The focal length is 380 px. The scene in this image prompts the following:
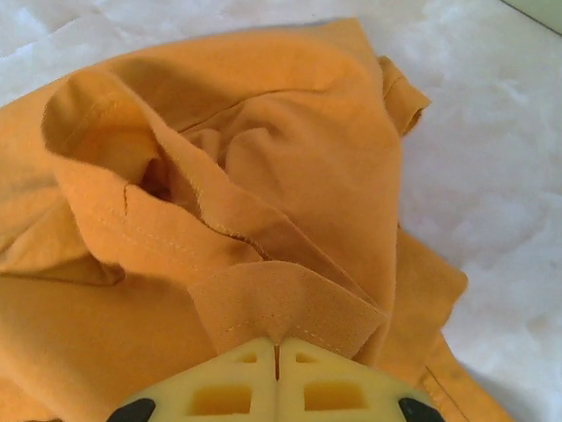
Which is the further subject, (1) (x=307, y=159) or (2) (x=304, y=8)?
(2) (x=304, y=8)

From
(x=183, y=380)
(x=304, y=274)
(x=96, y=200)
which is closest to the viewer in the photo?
(x=183, y=380)

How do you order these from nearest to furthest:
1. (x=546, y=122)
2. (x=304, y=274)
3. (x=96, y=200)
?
1. (x=304, y=274)
2. (x=96, y=200)
3. (x=546, y=122)

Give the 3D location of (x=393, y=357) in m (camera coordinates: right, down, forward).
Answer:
(0.050, 0.065, 0.169)

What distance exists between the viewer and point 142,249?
5.48 inches

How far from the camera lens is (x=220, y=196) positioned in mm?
133

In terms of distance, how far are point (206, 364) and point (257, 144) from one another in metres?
0.11

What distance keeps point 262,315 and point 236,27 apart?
7.09 inches

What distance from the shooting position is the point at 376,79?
7.18 inches

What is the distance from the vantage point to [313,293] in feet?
0.35

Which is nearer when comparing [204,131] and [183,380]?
[183,380]

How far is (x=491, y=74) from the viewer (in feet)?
0.71

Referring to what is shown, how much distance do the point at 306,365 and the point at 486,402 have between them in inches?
5.69

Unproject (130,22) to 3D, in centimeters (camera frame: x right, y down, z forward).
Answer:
(-8.9, -11.1, 22.3)

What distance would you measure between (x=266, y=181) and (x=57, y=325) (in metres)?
0.10

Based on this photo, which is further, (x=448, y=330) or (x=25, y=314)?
(x=448, y=330)

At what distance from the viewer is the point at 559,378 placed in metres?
0.18

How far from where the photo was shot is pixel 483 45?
0.720 ft

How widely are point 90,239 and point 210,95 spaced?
95mm

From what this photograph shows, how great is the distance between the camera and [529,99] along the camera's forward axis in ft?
0.70

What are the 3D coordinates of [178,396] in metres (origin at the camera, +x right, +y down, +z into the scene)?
(-0.018, 0.032, 0.065)

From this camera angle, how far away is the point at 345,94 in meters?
0.18

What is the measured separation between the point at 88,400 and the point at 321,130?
0.14m
